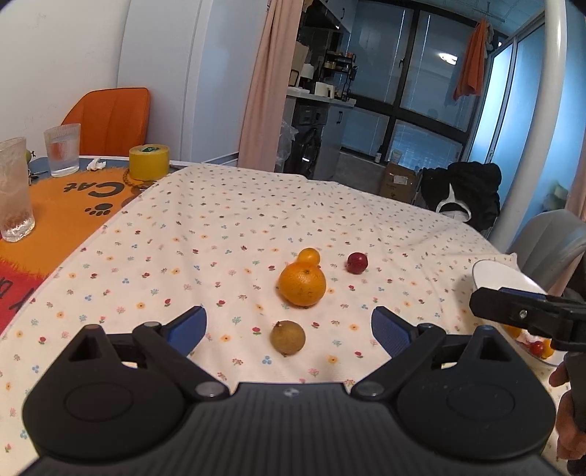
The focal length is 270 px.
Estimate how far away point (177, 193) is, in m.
0.370
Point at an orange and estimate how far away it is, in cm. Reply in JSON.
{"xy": [302, 285], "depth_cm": 23.5}
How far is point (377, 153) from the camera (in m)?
2.677
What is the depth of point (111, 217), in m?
0.297
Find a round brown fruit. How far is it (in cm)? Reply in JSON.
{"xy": [287, 337], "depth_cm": 19.8}
